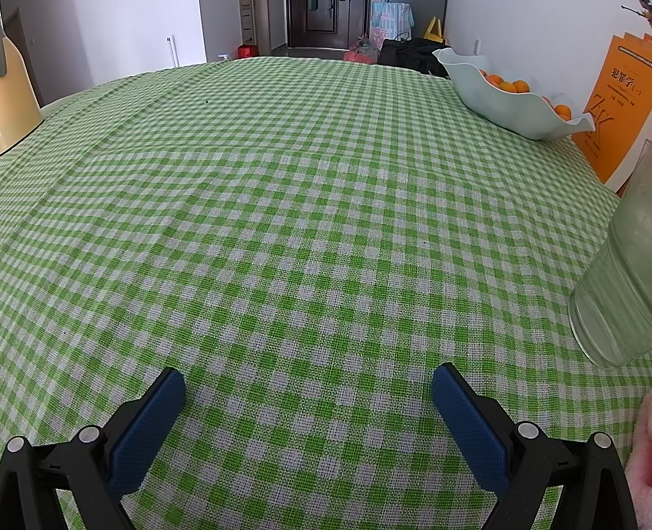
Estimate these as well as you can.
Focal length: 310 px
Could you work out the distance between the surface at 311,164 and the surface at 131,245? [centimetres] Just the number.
13.3

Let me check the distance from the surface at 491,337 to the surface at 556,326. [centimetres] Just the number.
5.0

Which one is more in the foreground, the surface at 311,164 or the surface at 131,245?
surface at 131,245

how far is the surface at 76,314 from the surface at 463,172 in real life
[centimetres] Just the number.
28.2

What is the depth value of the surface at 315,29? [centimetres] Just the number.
304.5

